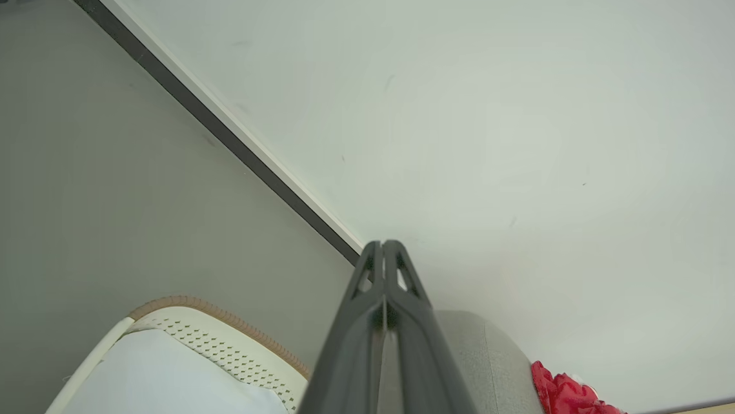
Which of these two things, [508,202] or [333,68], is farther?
[508,202]

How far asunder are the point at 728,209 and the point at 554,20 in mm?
606

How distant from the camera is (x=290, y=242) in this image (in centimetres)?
74.7

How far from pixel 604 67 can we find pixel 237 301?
76.1cm

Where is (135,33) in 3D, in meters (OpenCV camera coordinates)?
(-0.421, -0.316, 0.582)

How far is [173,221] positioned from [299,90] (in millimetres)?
330

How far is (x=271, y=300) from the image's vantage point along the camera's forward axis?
0.631 meters

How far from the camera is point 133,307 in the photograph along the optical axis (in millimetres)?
436

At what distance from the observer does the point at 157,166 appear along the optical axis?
22.23 inches

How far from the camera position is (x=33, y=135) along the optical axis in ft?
1.419

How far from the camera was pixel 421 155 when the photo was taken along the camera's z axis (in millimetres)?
669

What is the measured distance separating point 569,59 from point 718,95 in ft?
0.931

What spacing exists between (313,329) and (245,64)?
55.2cm

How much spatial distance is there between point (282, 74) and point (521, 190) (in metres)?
0.546

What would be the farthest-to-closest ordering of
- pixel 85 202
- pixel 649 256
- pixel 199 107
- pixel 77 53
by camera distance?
pixel 649 256 → pixel 199 107 → pixel 77 53 → pixel 85 202

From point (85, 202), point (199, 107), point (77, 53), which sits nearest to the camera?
point (85, 202)

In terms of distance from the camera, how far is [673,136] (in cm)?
57.2

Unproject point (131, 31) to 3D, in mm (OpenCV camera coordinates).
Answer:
(-427, -317, 580)

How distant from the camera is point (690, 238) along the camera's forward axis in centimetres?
70.2

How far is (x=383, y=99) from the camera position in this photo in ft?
1.999

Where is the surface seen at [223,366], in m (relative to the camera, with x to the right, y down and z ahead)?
(-0.209, 0.232, 0.446)

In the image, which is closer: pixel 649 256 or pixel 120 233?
pixel 120 233
